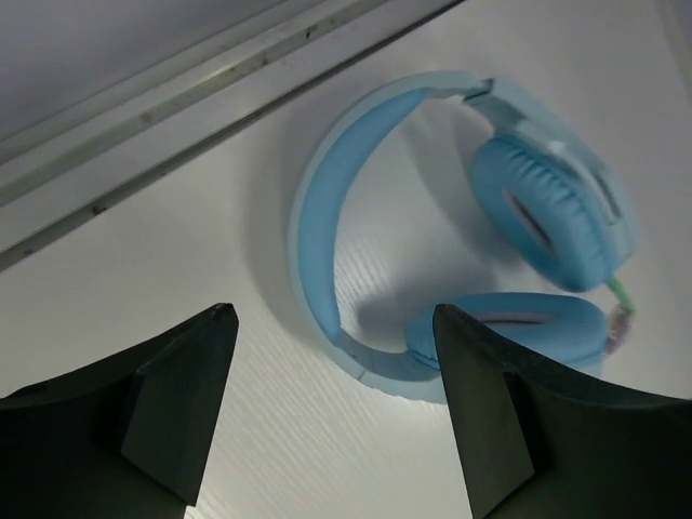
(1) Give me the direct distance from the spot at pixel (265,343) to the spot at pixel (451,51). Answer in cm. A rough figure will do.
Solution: about 23 cm
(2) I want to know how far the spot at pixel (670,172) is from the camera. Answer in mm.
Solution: about 368 mm
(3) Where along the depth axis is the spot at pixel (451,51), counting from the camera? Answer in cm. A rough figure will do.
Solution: about 29 cm
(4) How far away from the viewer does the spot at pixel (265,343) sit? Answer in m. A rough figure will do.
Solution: about 0.26 m
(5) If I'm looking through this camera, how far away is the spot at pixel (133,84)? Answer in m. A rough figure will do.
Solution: about 0.24 m
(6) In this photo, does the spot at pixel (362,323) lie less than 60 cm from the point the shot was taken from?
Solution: yes
